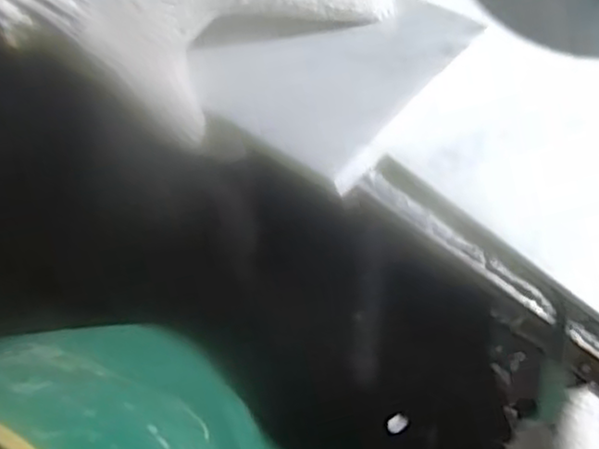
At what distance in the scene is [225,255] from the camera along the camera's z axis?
1.155m

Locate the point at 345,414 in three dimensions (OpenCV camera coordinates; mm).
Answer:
(78, 311, 1186)

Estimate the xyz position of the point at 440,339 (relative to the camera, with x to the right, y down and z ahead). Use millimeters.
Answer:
(227, 184, 1149)

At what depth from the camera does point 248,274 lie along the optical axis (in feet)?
3.825

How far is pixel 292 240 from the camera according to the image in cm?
114.5

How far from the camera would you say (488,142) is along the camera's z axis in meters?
0.420

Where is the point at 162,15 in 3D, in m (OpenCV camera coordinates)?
(-0.055, -0.087, 0.338)

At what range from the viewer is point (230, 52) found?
36.0 cm

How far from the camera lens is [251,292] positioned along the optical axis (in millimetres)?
1176

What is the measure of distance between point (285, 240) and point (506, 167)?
0.744 metres

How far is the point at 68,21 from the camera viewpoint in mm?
346

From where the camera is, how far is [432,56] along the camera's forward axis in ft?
1.041

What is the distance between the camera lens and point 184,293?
116.4 centimetres
